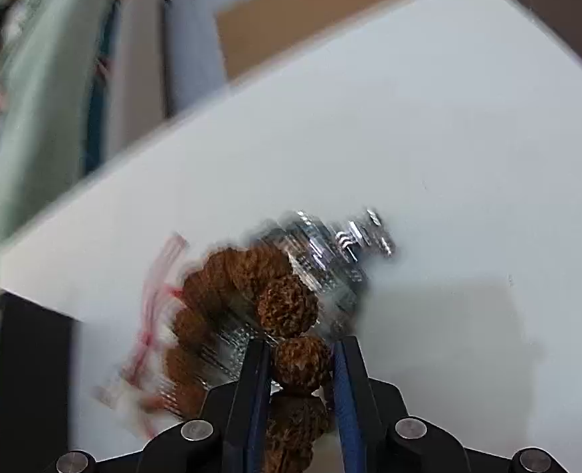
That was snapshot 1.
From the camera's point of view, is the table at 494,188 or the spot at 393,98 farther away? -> The spot at 393,98
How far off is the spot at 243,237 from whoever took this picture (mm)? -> Around 200mm
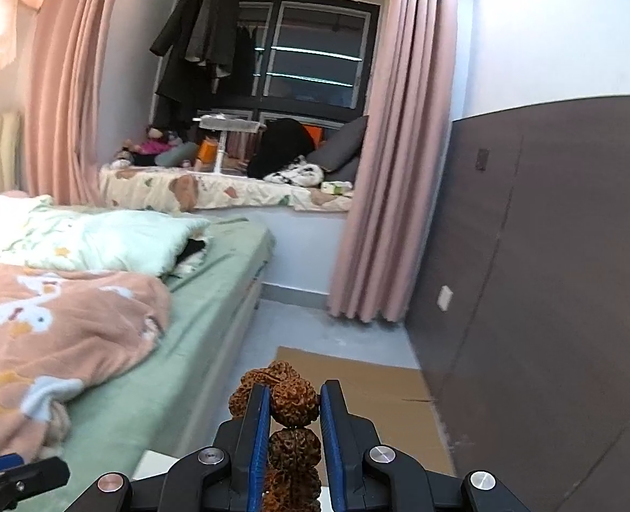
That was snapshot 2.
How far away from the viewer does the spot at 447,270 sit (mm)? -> Around 1406mm
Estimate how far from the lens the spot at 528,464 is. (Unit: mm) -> Around 565mm
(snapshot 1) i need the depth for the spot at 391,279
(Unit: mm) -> Around 161mm
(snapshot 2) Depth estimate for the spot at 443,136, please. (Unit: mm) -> Around 1527mm
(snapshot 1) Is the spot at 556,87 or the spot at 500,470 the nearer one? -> The spot at 500,470
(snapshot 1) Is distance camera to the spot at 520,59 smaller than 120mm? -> No
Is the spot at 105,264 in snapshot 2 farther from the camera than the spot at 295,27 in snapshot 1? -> No
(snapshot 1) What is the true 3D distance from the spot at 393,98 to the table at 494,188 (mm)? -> Around 70mm
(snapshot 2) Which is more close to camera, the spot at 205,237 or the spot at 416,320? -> The spot at 205,237
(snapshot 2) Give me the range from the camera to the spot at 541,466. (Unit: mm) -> Around 520mm
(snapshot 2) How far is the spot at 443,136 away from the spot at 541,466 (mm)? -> Around 1477mm
